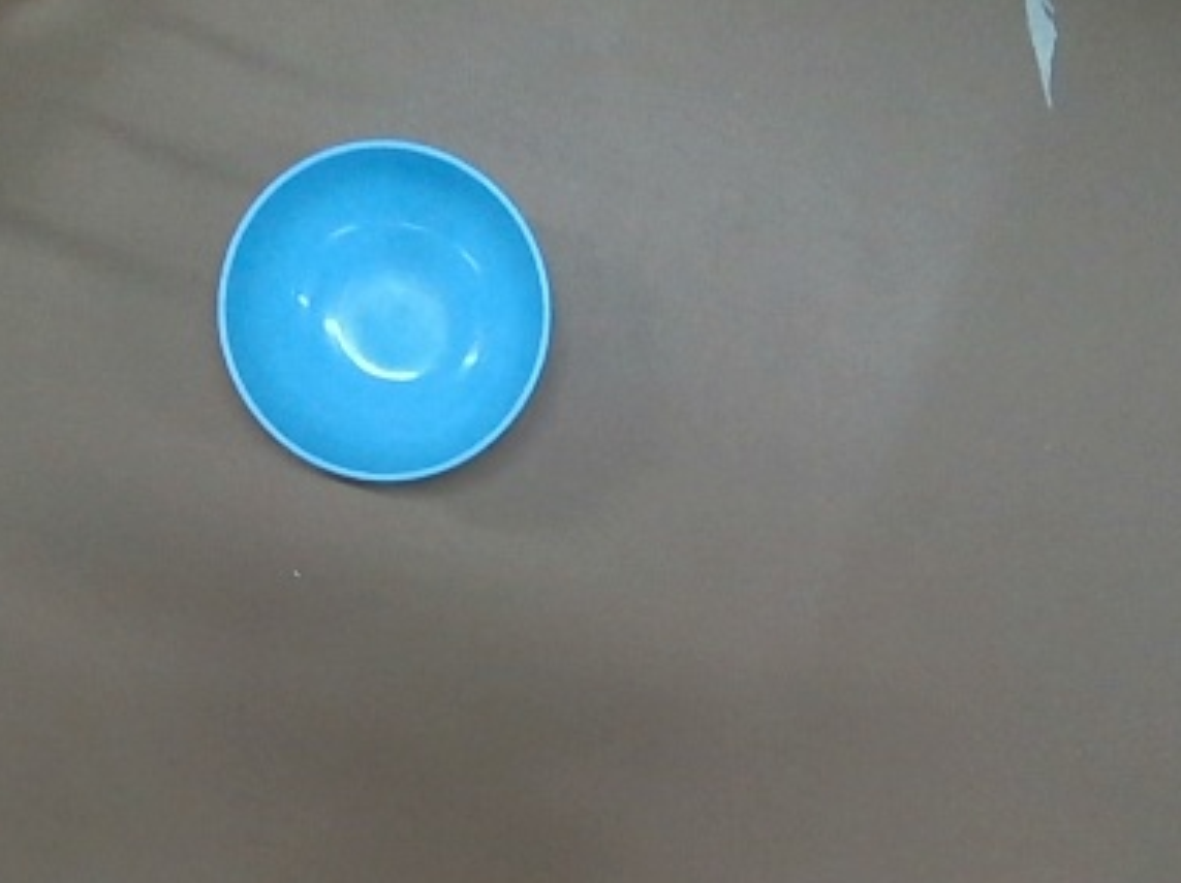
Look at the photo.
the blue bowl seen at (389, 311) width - 13.6 cm.
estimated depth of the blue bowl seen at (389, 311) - 51.9 cm.
